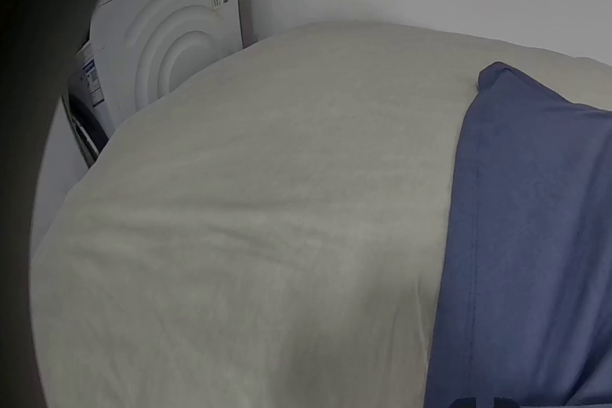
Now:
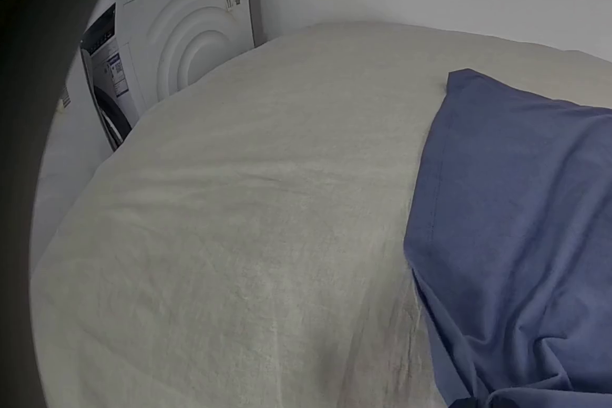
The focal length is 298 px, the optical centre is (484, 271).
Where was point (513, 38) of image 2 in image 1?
[520, 41]
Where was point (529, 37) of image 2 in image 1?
[537, 41]
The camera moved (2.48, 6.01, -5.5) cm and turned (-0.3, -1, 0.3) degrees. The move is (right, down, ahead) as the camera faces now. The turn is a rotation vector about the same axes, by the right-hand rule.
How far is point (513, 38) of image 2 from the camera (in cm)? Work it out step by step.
In image 1: (520, 41)
Lens distortion: too large to triangulate
Depth: about 81.5 cm
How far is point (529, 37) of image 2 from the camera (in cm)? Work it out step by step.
In image 1: (537, 41)
Lens distortion: too large to triangulate
Depth: about 81.1 cm
